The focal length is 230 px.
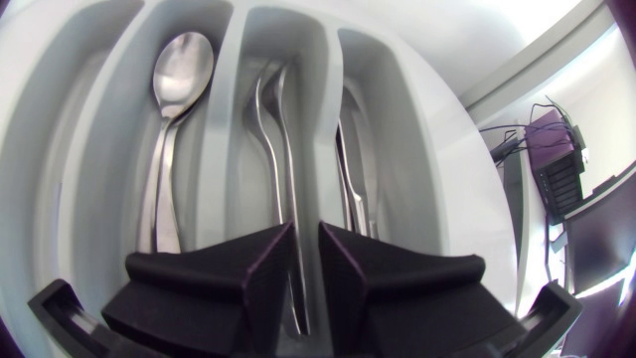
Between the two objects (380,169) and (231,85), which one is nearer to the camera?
(231,85)

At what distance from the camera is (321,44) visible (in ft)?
0.438

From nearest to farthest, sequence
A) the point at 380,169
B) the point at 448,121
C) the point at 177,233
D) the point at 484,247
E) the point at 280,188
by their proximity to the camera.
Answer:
the point at 177,233
the point at 280,188
the point at 380,169
the point at 484,247
the point at 448,121

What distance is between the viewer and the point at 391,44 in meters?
0.164

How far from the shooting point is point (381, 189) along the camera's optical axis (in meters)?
0.154

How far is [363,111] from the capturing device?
185 millimetres

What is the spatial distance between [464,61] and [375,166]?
600 millimetres

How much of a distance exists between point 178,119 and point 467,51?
2.229 ft

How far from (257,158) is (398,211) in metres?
0.096

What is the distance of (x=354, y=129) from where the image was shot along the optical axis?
175 millimetres

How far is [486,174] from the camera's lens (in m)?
0.277

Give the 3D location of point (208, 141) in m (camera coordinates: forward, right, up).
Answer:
(0.110, -0.053, 0.014)

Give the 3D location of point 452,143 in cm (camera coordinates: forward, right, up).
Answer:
(25.5, 19.0, 3.2)

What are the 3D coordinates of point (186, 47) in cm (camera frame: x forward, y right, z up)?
(12.1, -8.3, 8.1)

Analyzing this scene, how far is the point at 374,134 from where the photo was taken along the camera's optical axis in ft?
0.558

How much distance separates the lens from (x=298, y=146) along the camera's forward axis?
13.9 cm

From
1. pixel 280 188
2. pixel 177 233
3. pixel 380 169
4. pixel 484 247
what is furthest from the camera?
pixel 484 247

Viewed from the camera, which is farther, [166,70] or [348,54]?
[348,54]

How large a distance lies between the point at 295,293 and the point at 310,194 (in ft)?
0.186

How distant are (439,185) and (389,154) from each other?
0.139ft

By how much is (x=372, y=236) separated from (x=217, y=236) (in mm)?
98

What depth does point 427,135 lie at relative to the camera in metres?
0.137

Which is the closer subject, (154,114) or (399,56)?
(154,114)
